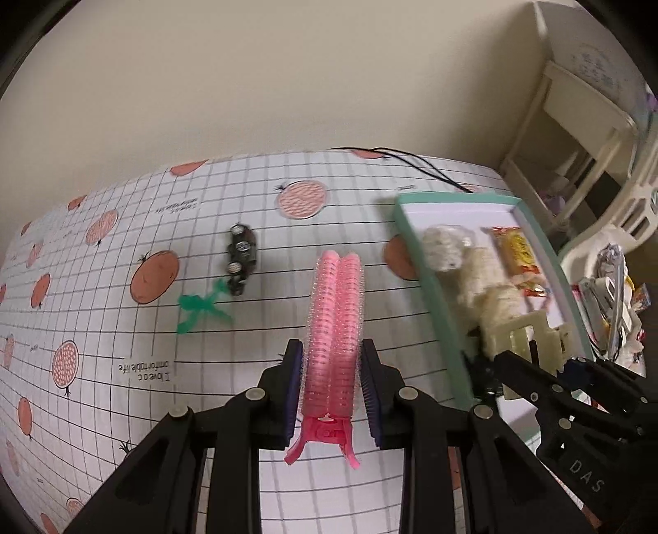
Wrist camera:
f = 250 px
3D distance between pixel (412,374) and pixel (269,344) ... 5 in
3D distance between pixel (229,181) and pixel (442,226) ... 11 in
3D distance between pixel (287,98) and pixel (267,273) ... 12 in
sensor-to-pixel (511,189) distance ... 17 in
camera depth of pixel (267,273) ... 10 in
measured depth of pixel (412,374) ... 8 in
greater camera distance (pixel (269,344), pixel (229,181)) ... pixel (229,181)
